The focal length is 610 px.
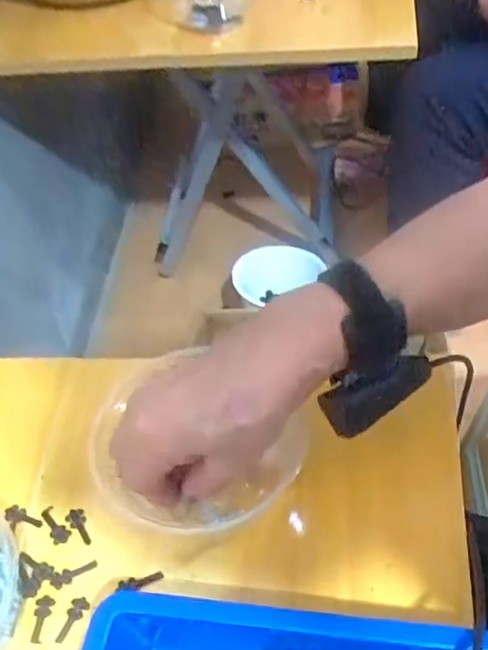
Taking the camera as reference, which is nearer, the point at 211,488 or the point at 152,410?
the point at 152,410

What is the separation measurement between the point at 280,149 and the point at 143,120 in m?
0.394

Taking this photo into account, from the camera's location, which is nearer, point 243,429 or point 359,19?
point 243,429

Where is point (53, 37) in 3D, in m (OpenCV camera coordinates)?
(-0.241, -0.364, 0.956)

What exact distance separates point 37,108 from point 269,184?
44.4 cm

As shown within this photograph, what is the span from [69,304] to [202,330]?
33.5 centimetres

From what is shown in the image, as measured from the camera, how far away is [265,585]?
1.176 feet

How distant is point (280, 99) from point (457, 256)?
50.90 inches

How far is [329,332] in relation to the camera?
1.092 ft

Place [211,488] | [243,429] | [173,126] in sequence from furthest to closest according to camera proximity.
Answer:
1. [173,126]
2. [211,488]
3. [243,429]

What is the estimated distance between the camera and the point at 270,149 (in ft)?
5.515

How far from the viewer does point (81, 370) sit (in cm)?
53.6

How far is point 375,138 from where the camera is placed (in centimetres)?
159.7

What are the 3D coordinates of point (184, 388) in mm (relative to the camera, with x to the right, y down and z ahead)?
(-30, 36, 325)

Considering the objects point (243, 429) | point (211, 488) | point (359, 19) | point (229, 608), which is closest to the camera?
point (229, 608)

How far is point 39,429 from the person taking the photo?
0.536m

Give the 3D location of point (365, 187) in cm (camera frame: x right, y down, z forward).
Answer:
(29.3, -30.8, 150.2)

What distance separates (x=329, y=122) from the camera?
161.9 centimetres

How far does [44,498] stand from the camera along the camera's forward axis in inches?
17.21

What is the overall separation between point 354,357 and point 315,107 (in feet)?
4.443

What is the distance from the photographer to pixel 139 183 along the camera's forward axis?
5.034 ft

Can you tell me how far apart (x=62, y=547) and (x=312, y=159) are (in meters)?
1.324

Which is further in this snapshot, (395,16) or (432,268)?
(395,16)
